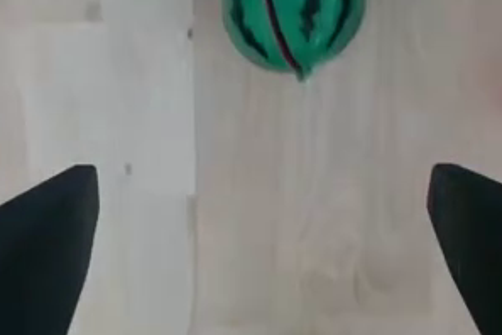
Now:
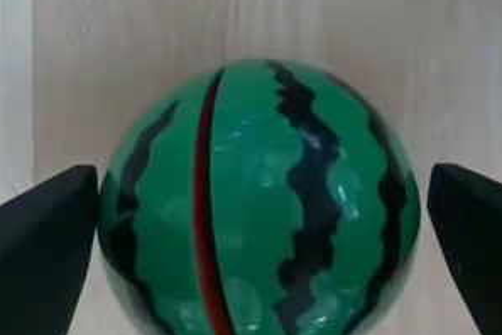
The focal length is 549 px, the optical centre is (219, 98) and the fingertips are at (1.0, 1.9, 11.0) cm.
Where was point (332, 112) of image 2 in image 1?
out of view
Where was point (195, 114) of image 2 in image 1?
out of view
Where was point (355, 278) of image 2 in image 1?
[331, 15]
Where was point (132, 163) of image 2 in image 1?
out of view
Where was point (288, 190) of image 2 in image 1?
out of view
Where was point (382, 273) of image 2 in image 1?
[344, 13]
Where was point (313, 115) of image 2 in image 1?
out of view
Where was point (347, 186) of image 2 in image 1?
out of view
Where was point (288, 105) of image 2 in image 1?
out of view
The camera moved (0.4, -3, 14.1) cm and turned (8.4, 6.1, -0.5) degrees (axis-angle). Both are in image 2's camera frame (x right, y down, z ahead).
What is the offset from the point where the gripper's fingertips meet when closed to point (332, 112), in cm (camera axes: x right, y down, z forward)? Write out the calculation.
In image 1: out of view, so can't triangulate
Estimated depth ≈ 9.7 cm
Right of the camera = (x - centre x) × depth / focal length = (332 - 219) × 9.7 / 549 = 2.0 cm
Down from the camera = (y - centre y) × depth / focal length = (112 - 98) × 9.7 / 549 = 0.2 cm
From the fingertips = (right, down, depth) - fingertips = (2.0, 0.2, 9.7) - (1.0, 1.9, 11.0) = (1.0, -1.7, -1.3) cm
If I closed now, would that point be between the fingertips? no
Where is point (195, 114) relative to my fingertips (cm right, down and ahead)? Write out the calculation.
In image 1: out of view, so can't triangulate
Estimated depth ≈ 9.6 cm
Right of the camera = (x - centre x) × depth / focal length = (195 - 219) × 9.6 / 549 = -0.4 cm
Down from the camera = (y - centre y) × depth / focal length = (114 - 98) × 9.6 / 549 = 0.3 cm
From the fingertips = (right, down, depth) - fingertips = (-0.4, 0.3, 9.6) - (1.0, 1.9, 11.0) = (-1.4, -1.6, -1.4) cm
If I closed now, would that point be between the fingertips? no
